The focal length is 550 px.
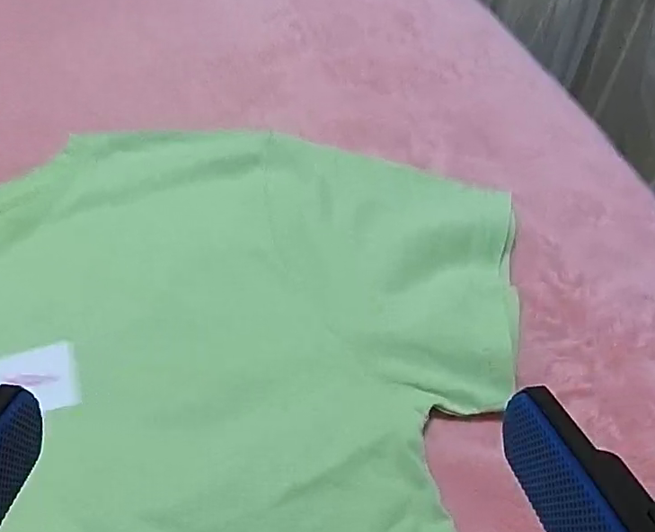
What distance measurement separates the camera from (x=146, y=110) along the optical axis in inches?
15.33

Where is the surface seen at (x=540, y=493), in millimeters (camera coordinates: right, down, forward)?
(44, 47, 101)

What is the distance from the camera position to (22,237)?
309 millimetres

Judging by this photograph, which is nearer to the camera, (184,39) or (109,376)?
(109,376)

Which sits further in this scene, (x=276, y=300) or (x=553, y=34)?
(x=553, y=34)

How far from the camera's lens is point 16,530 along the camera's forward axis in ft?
0.70

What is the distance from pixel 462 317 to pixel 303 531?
5.40 inches

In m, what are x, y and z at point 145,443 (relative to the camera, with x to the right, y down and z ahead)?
(-0.084, 0.085, 0.244)

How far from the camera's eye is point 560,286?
0.31 metres

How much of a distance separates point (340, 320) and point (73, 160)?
216mm

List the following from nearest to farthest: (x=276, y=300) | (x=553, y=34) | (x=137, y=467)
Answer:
(x=137, y=467)
(x=276, y=300)
(x=553, y=34)

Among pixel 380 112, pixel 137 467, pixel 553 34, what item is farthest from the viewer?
pixel 553 34

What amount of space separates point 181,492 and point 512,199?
10.30 inches

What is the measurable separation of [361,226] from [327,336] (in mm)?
75

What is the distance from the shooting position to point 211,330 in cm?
28.4

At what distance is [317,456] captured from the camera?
24.7 centimetres

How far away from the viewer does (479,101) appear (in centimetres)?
40.8

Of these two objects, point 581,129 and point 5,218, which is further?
point 581,129

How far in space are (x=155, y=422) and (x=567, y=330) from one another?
8.78 inches

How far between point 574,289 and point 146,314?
9.63 inches

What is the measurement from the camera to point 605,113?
1.09 meters

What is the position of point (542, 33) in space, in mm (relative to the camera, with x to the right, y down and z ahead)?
(527, -542, 1177)

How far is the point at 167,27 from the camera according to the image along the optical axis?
1.542ft
